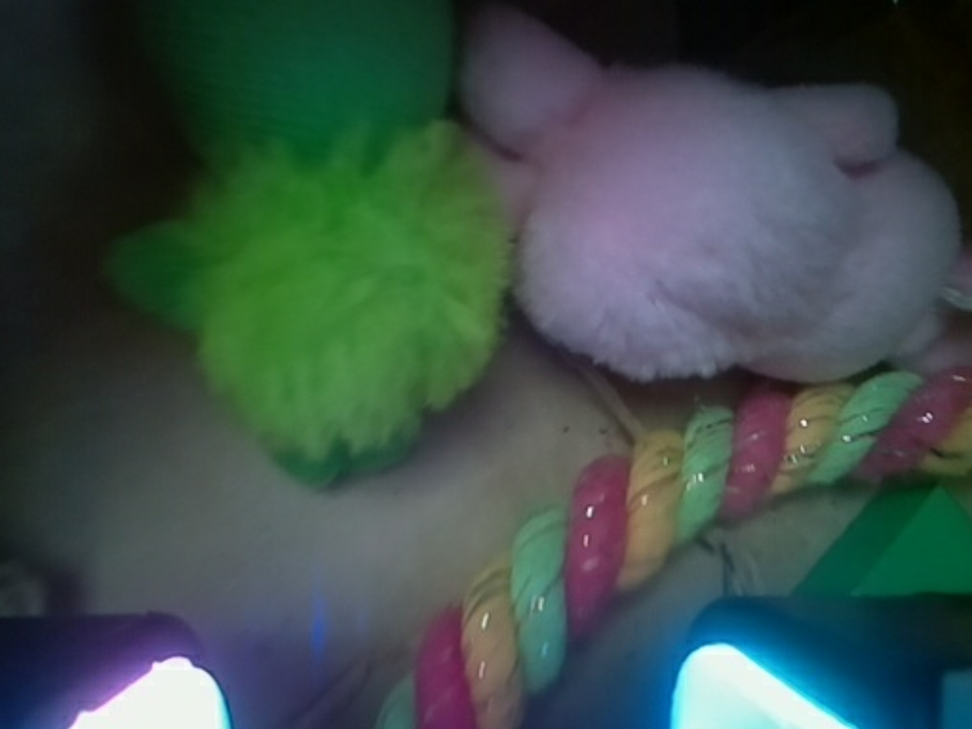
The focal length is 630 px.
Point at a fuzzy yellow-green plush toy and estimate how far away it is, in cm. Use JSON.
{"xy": [335, 282], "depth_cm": 6.7}
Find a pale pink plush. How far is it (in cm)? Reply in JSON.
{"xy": [716, 227], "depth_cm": 7.0}
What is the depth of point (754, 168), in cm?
6.8
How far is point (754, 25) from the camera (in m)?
0.109
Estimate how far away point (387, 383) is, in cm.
7.4
